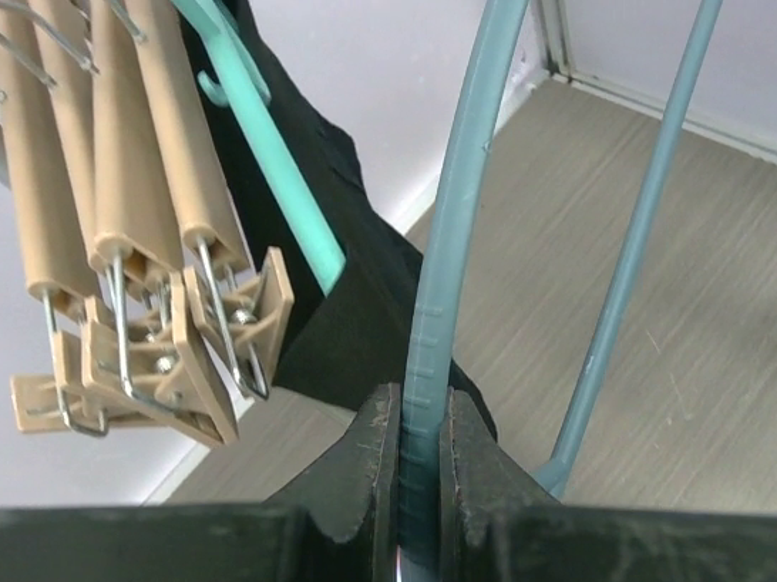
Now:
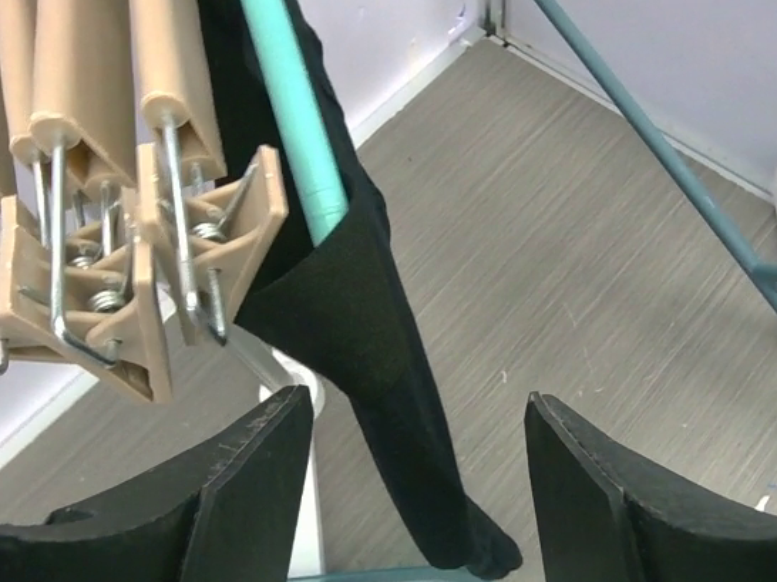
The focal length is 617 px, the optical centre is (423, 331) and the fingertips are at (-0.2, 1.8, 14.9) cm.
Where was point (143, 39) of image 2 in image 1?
[175, 182]
